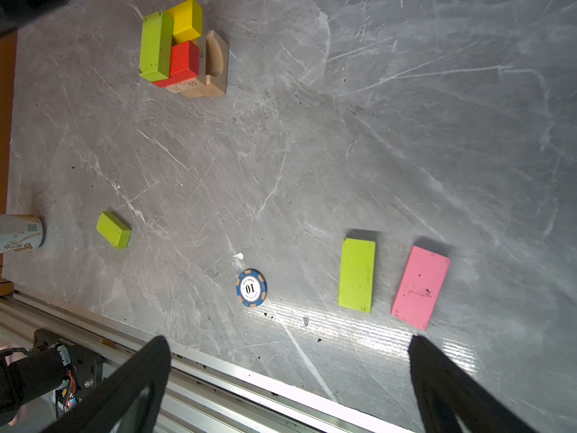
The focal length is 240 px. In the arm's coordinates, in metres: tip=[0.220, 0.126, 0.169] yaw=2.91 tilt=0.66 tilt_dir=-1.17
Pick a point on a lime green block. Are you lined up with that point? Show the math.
Lime green block: at (112, 227)
Spot straight below the gripper: (350, 275)
Offset right in the image ≈ -0.353 m
Offset up in the image ≈ 0.041 m
Image right, in the arm's axes = (cos(yaw), sin(yaw)) = (cos(2.91), sin(2.91)) = (-0.973, 0.230)
Image up, in the arm's axes = (-sin(yaw), cos(yaw)) = (-0.230, -0.973)
Move = offset right * image right + offset up * image up = -0.353 * (-0.973, 0.230) + 0.041 * (-0.230, -0.973) = (0.334, -0.121) m
Goal = tip + move = (0.220, 0.126) + (0.334, -0.121) = (0.554, 0.005) m
Distance to move = sqrt(0.334^2 + (-0.121)^2) = 0.355 m
Lined up (within 0.02 m)? 0.355 >= 0.02, so no
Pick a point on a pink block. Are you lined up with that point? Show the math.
Pink block: at (427, 265)
Spot straight below the gripper: (350, 275)
Offset right in the image ≈ 0.063 m
Offset up in the image ≈ 0.013 m
Image right, in the arm's axes = (cos(yaw), sin(yaw)) = (cos(2.91), sin(2.91)) = (-0.973, 0.230)
Image up, in the arm's axes = (-sin(yaw), cos(yaw)) = (-0.230, -0.973)
Move = offset right * image right + offset up * image up = 0.063 * (-0.973, 0.230) + 0.013 * (-0.230, -0.973) = (-0.064, 0.002) m
Goal = tip + move = (0.220, 0.126) + (-0.064, 0.002) = (0.156, 0.128) m
Distance to move = sqrt((-0.064)^2 + 0.002^2) = 0.064 m
Lined up (within 0.02 m)? 0.064 >= 0.02, so no
